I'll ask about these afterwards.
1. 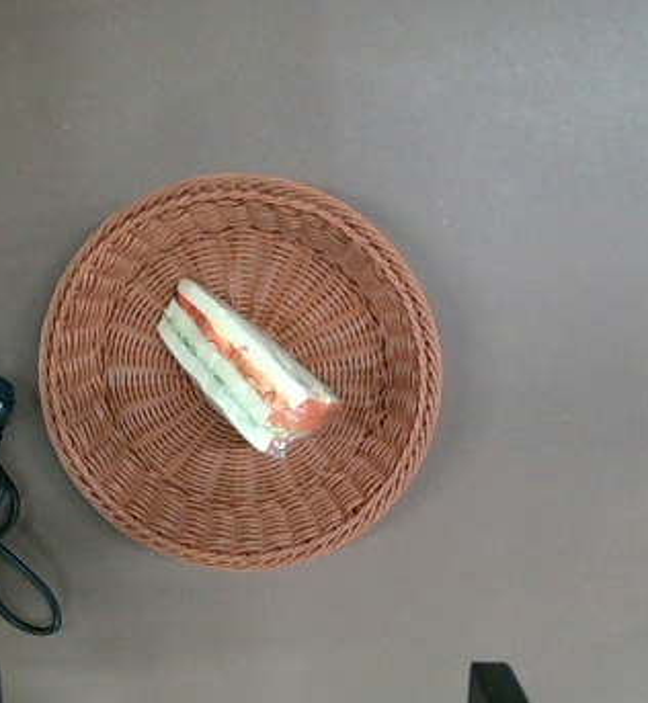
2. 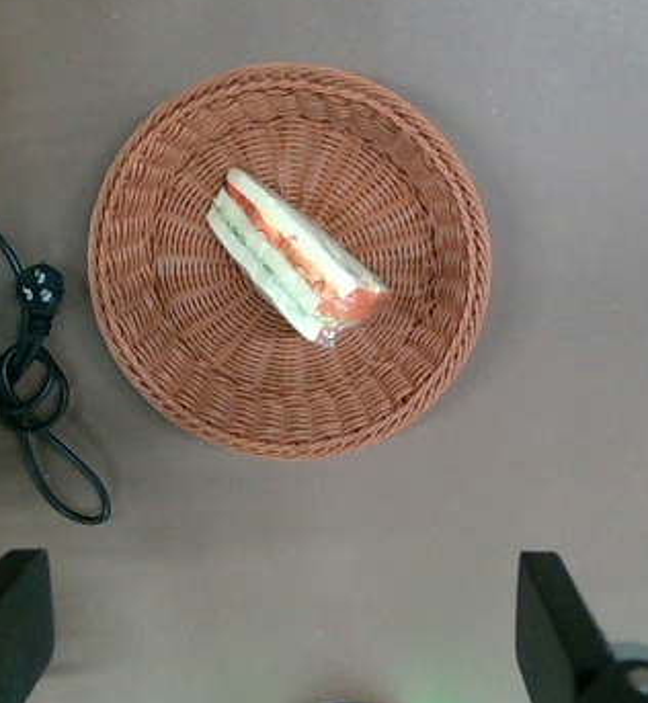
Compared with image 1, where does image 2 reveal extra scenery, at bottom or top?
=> bottom
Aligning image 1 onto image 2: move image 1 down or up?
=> up
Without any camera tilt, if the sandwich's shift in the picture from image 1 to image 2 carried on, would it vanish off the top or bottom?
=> top
